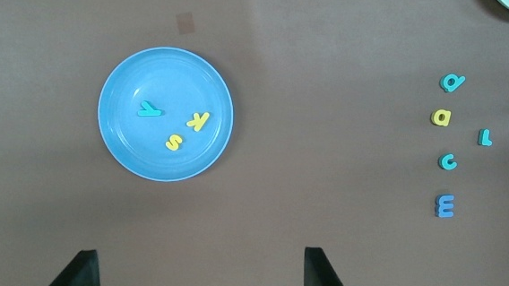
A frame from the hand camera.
**Would the blue plate @ (165, 102) make it through a 10 cm-wide passage?**
No

**At what distance from the camera does the blue plate @ (165, 102) appear in centimeters? Number only.**
52.5

